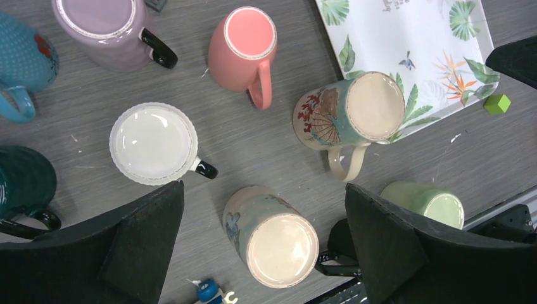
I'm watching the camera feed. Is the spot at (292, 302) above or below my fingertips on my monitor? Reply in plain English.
In the 2D image, the spot at (292, 302) is below the fingertips.

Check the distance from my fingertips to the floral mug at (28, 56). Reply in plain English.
The distance from the fingertips to the floral mug at (28, 56) is 30.5 cm.

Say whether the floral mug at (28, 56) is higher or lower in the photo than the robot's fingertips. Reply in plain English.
The floral mug at (28, 56) is higher in the photo.

